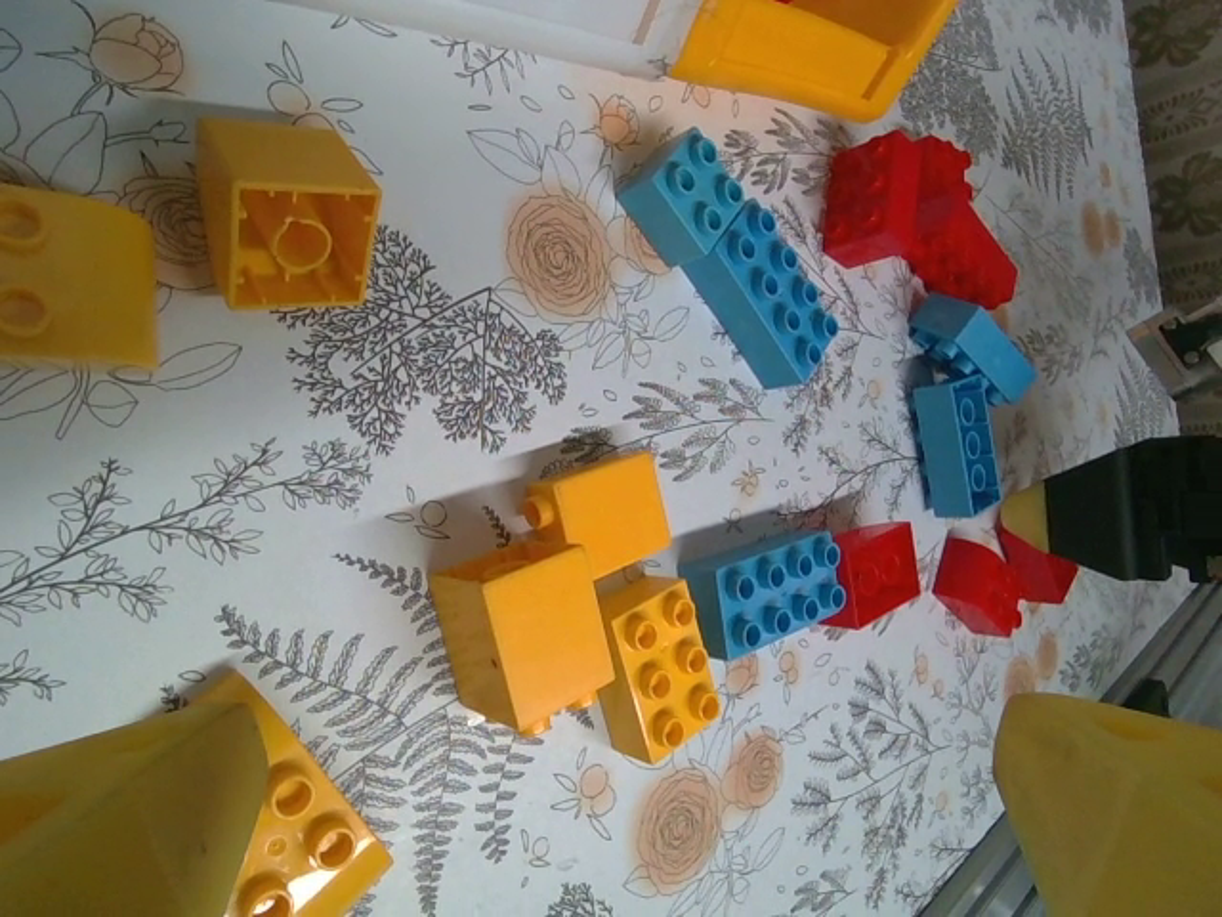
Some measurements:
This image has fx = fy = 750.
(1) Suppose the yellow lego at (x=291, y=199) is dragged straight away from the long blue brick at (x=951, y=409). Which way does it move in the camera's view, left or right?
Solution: left
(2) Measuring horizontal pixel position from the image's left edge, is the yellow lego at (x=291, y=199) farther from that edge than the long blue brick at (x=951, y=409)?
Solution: no
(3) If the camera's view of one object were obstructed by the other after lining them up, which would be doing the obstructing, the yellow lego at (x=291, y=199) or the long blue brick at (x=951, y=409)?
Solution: the yellow lego
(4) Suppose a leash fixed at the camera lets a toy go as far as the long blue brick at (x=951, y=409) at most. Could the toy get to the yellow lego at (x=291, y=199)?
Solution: yes
